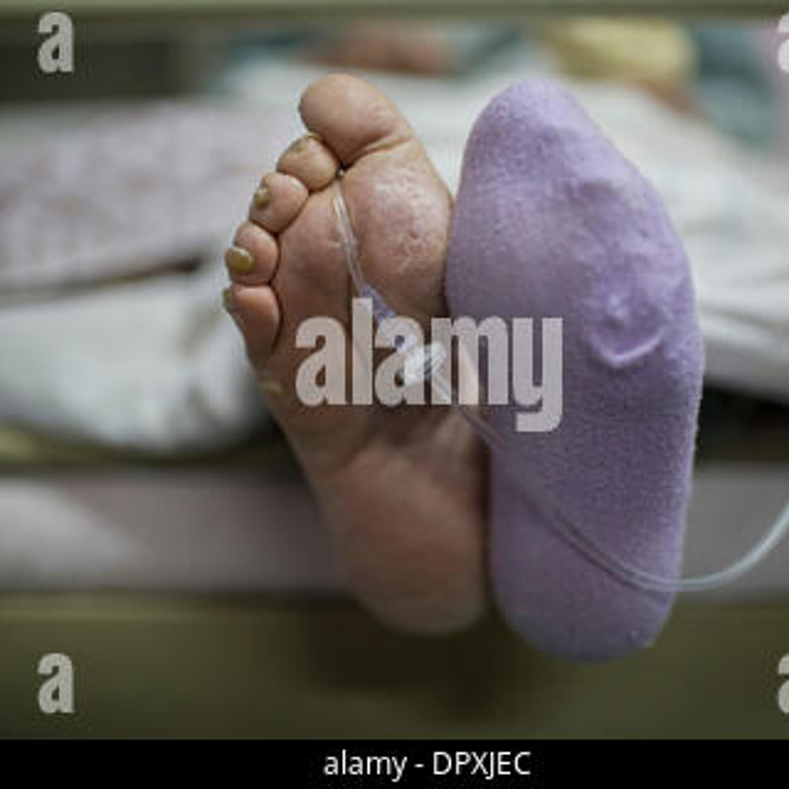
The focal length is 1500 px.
Q: how big is the purple sock lengthwise
In cm, please. Tell me briefly.
A: Probably 24.0 centimetres.
Q: Checking: how far is the purple sock from my camera right now? In cm, please. Tell me briefly.
A: I'd estimate 62.0 centimetres.
Q: Can you estimate how wide the purple sock actually is? In cm, please. Tell me briefly.
A: I'd estimate 8.9 centimetres.
